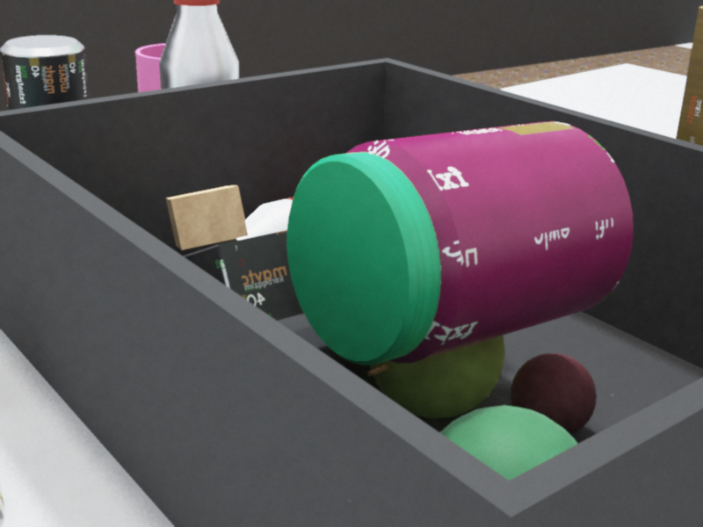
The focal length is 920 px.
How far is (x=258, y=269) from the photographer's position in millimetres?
387

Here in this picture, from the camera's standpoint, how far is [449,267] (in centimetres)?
32.5

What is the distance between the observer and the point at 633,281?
0.524 meters

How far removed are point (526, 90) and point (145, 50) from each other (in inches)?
19.74

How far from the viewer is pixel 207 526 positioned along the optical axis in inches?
13.76

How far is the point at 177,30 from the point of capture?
609 millimetres

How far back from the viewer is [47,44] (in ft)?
1.982

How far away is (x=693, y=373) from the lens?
1.628 ft

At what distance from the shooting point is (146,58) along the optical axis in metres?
0.737

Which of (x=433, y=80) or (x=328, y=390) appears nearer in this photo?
(x=328, y=390)

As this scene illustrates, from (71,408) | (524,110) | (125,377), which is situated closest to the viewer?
(125,377)

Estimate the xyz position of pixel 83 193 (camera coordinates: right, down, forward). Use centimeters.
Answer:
(-11.4, -3.0, 38.9)

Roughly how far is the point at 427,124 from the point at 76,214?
0.308m

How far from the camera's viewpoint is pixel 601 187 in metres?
0.373

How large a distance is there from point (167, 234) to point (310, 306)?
24.1 centimetres

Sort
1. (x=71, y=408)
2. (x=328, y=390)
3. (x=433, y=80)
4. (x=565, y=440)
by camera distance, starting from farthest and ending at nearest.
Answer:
(x=433, y=80), (x=71, y=408), (x=565, y=440), (x=328, y=390)

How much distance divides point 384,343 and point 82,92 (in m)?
0.372

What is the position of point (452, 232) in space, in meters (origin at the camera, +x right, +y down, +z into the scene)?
(0.036, -0.011, 0.324)

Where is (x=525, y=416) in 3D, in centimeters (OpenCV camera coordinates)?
(6.3, 5.6, 33.6)

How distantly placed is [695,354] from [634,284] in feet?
0.169

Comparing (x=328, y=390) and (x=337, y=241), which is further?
(x=337, y=241)

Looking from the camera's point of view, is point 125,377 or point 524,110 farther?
point 524,110

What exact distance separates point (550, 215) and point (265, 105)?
0.293m
